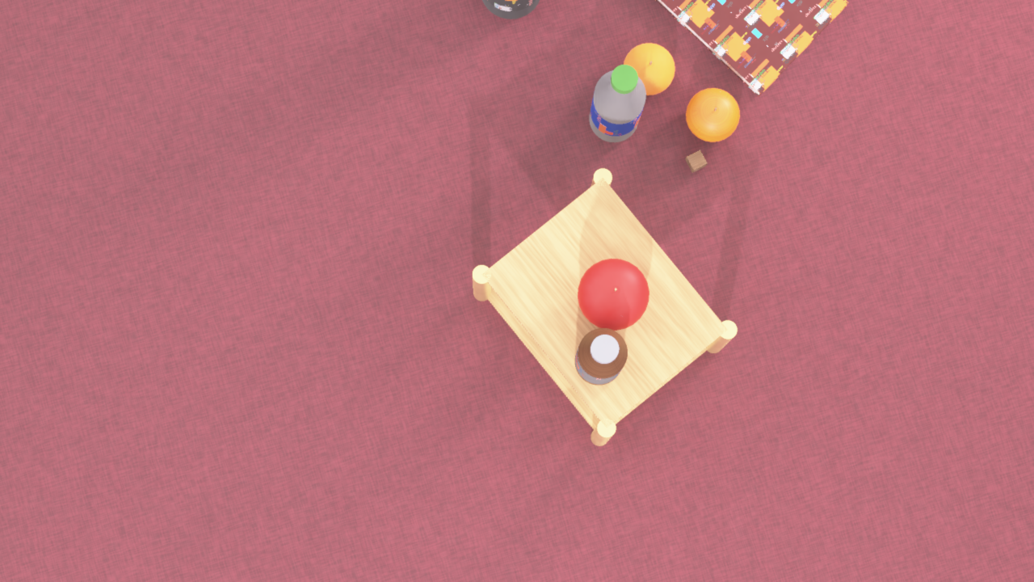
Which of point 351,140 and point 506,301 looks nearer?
point 506,301

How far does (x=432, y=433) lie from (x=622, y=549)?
264mm

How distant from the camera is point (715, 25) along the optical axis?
2850 millimetres

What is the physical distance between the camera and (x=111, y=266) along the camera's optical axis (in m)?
2.824

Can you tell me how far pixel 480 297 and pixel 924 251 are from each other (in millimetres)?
540

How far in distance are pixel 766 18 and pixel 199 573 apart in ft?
3.119

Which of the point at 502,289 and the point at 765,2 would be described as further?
the point at 765,2

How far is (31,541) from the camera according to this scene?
2783 mm

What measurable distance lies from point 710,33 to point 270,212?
57.4 centimetres

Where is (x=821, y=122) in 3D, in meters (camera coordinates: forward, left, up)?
(2.856, -0.370, 0.204)

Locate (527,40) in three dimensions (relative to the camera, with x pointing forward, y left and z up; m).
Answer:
(2.864, -0.012, 0.305)

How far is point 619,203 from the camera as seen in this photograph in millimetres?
2671

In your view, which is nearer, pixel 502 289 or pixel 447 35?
pixel 502 289

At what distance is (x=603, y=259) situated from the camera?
2.663 m

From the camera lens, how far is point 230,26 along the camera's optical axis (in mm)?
2862

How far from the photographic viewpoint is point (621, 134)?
280.3 centimetres

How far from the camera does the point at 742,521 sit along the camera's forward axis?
279.6cm
